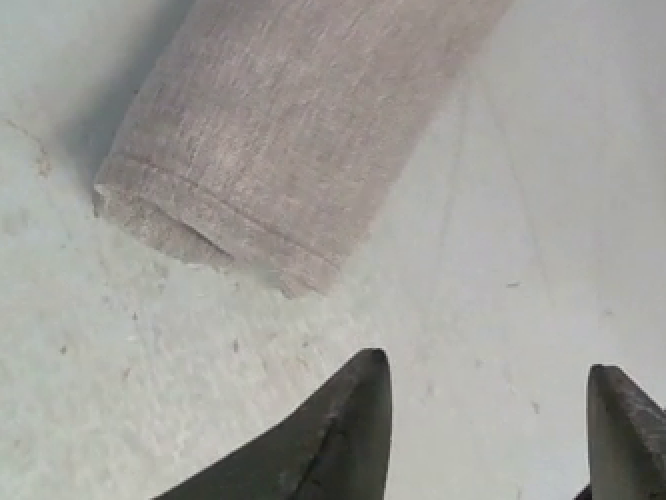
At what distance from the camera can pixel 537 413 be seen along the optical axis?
14.57 inches

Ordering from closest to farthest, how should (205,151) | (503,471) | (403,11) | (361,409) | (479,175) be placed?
(361,409), (205,151), (403,11), (479,175), (503,471)

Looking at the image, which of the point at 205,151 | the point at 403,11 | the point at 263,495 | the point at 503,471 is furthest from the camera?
the point at 503,471

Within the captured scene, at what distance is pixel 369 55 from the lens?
27.5 centimetres

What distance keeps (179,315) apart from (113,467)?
0.165 ft

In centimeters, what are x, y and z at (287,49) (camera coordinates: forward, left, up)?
(26.1, 1.2, 5.9)

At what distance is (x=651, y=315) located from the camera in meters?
0.403

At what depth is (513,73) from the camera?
0.341m

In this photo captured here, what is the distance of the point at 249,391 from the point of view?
0.298m

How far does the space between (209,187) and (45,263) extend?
51mm

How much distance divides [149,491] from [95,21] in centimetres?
14.3

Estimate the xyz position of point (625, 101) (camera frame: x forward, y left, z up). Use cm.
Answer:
(37.6, -13.3, 6.8)

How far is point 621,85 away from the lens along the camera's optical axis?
37.4 cm

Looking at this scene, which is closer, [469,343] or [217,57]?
[217,57]

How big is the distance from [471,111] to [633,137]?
98mm

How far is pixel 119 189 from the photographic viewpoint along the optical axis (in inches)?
10.19

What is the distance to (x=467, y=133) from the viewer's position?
0.332 meters

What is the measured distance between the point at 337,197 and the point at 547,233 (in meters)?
0.125

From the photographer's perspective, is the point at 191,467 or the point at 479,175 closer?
the point at 191,467

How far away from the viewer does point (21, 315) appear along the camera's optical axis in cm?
25.9

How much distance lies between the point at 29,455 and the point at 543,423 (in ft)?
0.689

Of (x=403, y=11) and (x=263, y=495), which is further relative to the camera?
(x=403, y=11)

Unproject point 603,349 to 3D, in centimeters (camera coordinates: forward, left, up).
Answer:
(38.8, -12.7, -4.6)
